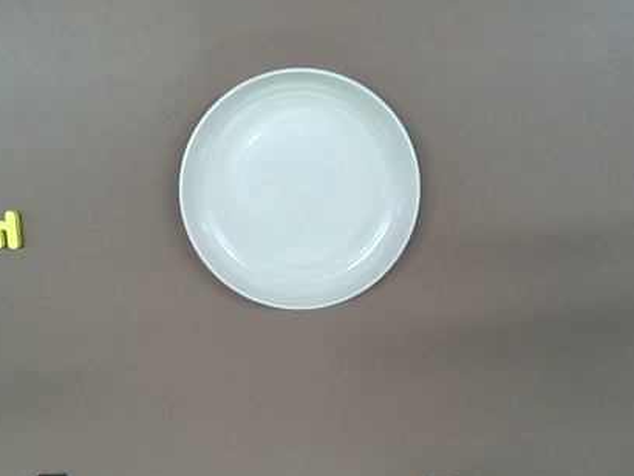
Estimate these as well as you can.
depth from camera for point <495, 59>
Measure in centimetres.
about 51 centimetres
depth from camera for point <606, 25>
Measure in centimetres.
about 50 centimetres
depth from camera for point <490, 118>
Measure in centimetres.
about 51 centimetres
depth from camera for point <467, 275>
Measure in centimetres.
about 54 centimetres
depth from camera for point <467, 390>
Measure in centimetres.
about 56 centimetres
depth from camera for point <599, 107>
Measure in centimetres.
about 52 centimetres
